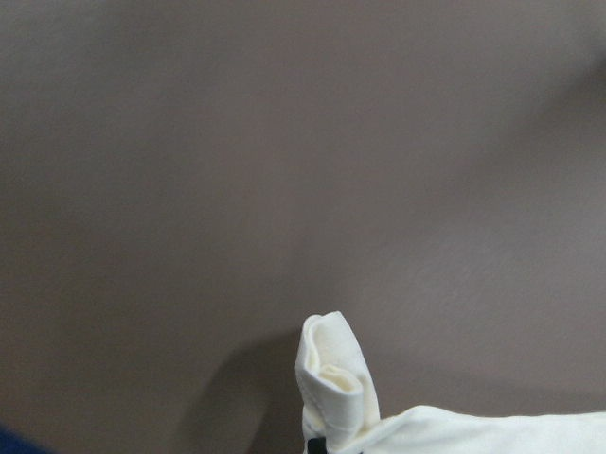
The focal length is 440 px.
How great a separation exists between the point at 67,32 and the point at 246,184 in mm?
120

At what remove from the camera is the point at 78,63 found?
217mm

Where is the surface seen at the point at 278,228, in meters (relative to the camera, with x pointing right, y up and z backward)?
(-0.012, 0.001, -0.214)

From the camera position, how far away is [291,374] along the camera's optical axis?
19.4cm

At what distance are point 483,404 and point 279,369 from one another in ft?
0.324

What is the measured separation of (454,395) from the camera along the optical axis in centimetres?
20.6

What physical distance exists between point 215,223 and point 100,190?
53mm

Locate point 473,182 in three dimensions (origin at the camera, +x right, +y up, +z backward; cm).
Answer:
(9.6, 2.7, -24.7)

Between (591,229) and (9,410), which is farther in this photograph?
(591,229)

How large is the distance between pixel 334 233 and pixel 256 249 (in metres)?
0.040

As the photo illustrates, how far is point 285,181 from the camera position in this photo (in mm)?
222

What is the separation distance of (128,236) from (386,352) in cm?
12.9

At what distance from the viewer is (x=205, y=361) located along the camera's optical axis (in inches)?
7.39

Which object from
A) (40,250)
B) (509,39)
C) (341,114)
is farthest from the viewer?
(509,39)

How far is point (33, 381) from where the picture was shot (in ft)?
0.563

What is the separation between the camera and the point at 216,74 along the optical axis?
0.232 m

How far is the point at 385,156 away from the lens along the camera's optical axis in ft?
0.786

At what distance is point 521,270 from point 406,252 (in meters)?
0.066

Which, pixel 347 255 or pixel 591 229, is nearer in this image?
pixel 347 255

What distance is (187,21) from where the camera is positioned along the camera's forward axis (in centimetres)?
23.9

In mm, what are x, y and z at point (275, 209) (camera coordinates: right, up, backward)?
(-14, 10, -216)

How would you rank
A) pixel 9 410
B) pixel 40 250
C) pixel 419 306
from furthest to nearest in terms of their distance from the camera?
1. pixel 419 306
2. pixel 40 250
3. pixel 9 410

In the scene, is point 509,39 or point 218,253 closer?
point 218,253
